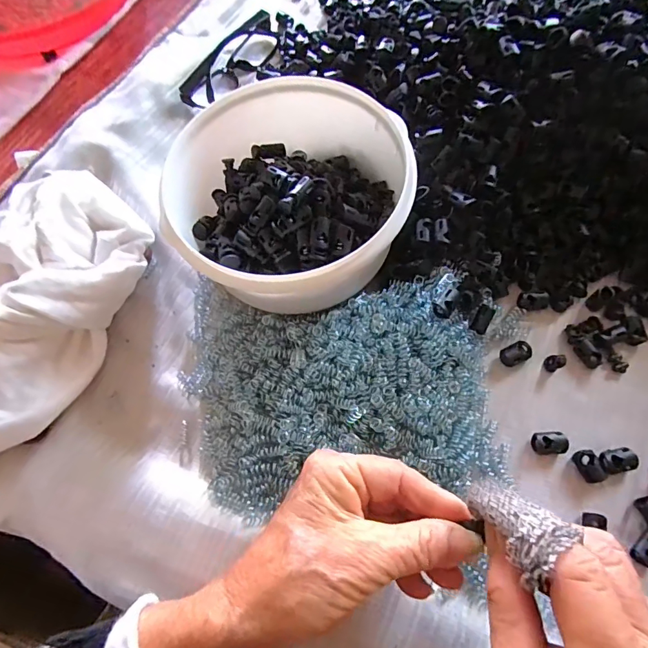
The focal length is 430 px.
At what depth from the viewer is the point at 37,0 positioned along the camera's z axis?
489 millimetres

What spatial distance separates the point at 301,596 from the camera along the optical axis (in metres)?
0.178

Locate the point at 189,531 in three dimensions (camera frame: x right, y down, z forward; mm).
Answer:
(-81, 126, 257)

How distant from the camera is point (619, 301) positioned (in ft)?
1.041

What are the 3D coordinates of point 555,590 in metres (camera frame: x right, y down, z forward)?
(0.085, 0.098, 0.156)

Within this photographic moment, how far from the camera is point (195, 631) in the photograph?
0.587ft

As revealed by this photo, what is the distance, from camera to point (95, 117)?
0.399m

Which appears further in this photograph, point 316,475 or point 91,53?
point 91,53

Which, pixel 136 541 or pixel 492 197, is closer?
pixel 136 541

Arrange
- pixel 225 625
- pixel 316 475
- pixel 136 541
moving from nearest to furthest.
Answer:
1. pixel 225 625
2. pixel 316 475
3. pixel 136 541

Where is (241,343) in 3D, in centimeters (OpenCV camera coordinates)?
(-6.0, 1.4, 30.5)

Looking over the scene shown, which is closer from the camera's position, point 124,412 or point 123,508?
point 123,508

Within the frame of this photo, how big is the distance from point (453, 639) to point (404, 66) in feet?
1.268

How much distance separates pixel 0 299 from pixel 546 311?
0.379m

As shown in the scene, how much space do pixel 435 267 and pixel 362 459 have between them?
155 mm

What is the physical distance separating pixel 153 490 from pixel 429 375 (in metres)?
0.191

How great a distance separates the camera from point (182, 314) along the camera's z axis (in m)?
0.327

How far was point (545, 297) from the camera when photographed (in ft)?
1.044

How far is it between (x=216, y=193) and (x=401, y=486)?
10.07 inches

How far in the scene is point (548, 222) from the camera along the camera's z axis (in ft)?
1.041

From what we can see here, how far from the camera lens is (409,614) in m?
0.239

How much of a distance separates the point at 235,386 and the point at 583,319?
10.09 inches

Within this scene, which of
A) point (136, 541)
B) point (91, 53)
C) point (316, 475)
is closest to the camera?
point (316, 475)
